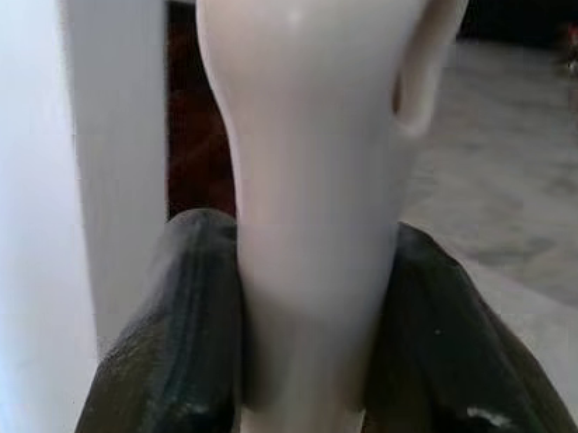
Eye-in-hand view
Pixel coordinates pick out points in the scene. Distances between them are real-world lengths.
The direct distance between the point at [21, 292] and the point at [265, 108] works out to 614 mm.
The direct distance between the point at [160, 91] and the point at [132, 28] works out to 82 mm.
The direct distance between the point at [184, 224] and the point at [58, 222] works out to 483 mm.
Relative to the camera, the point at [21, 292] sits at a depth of 597 mm.
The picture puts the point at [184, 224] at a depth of 82 mm.
